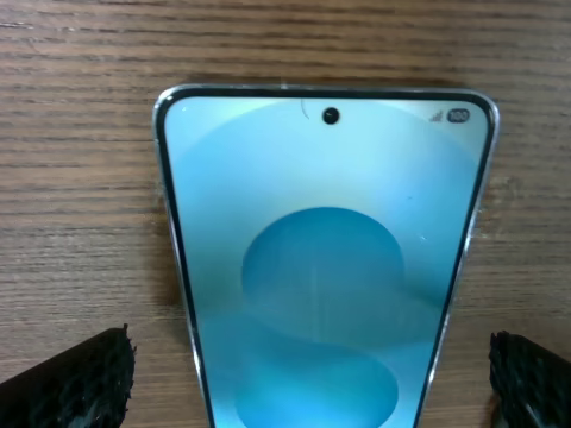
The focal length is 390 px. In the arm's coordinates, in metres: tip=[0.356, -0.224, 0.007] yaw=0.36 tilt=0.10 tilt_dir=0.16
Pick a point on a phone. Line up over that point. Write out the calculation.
Phone: pixel (325, 177)
Spot straight below the gripper: (313, 327)
Gap right in the image: about 0.002 m
Gap up in the image: about 0.043 m
Image right, in the arm's axes = (cos(yaw), sin(yaw)) = (cos(0.36), sin(0.36)) = (0.936, 0.352)
Image up, in the arm's axes = (-sin(yaw), cos(yaw)) = (-0.352, 0.936)
Move = gap right * image right + gap up * image up = 0.002 * (0.936, 0.352) + 0.043 * (-0.352, 0.936) = (-0.013, 0.041) m
Goal = tip + move = (0.356, -0.224) + (-0.013, 0.041) = (0.343, -0.183) m
Length of the move = sqrt((-0.013)^2 + 0.041^2) = 0.043 m
Lined up to begin with (within 0.02 m)? 0.043 >= 0.02, so no
